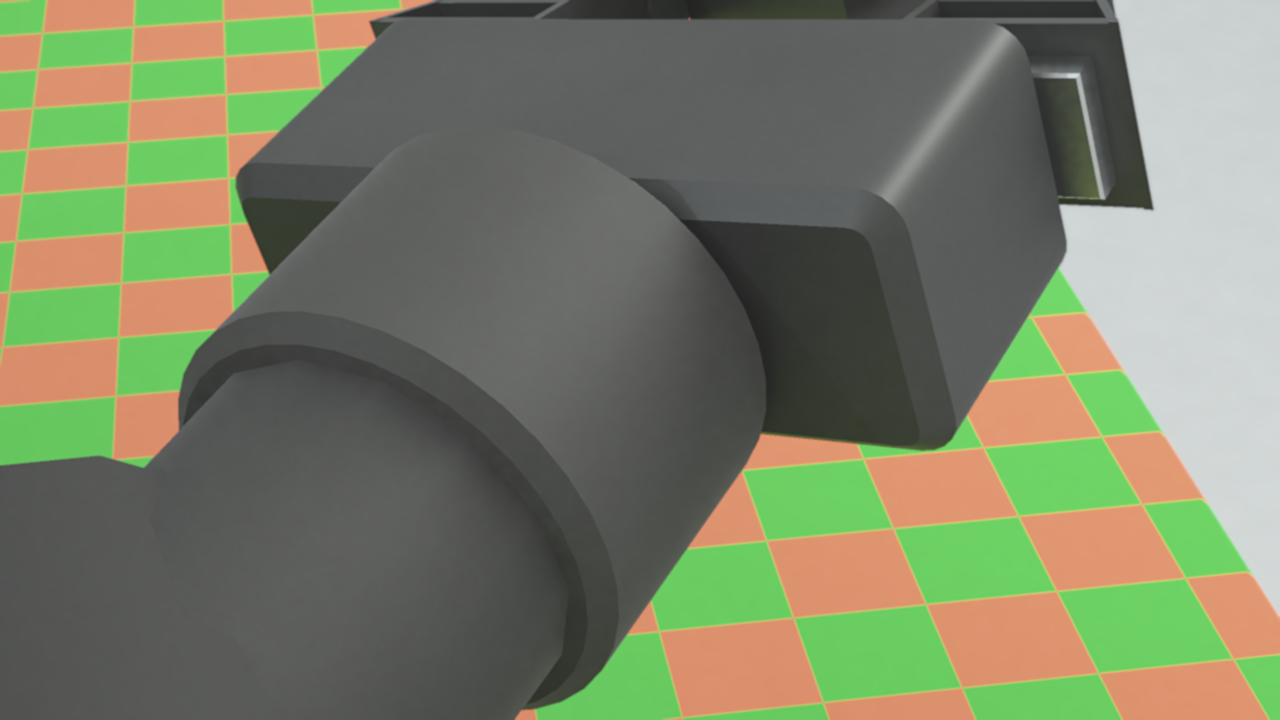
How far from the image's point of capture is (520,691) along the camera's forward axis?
319 mm

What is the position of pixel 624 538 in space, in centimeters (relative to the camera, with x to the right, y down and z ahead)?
(-0.2, 2.3, 32.0)

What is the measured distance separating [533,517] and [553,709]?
0.756 feet

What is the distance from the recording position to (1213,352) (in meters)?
2.38

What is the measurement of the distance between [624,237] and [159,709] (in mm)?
98

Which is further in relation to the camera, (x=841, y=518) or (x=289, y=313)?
(x=841, y=518)

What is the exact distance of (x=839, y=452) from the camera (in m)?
0.62

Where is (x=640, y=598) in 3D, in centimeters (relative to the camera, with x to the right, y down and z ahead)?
(0.0, 3.2, 33.1)

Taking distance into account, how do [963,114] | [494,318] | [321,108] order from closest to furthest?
[494,318], [963,114], [321,108]

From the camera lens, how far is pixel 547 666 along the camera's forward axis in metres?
0.33

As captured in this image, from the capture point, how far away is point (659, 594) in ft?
1.88

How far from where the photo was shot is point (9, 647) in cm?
27.1

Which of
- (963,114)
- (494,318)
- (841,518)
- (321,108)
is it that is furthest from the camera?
(841,518)

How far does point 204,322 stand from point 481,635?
15.48 inches

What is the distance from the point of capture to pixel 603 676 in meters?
0.55

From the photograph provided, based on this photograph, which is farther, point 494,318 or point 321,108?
point 321,108

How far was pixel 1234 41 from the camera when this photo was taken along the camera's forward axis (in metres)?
3.02

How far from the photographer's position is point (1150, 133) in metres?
2.80

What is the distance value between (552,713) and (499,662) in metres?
0.23

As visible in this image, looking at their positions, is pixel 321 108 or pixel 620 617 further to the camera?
pixel 321 108

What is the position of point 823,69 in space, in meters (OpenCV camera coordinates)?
(0.027, -0.042, 0.359)

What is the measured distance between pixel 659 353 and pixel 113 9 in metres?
0.59

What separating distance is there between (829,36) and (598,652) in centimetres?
10.0
